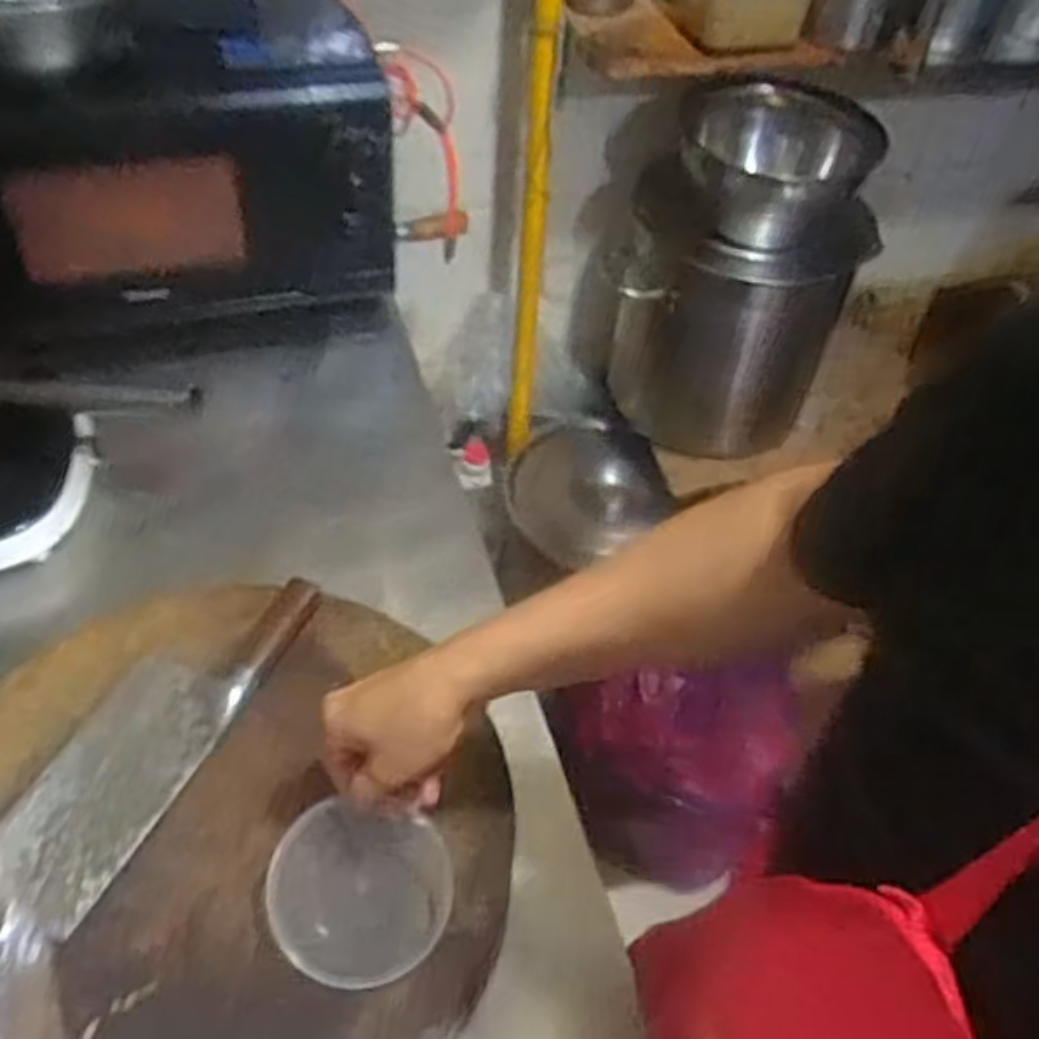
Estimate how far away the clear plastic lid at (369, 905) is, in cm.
65.3
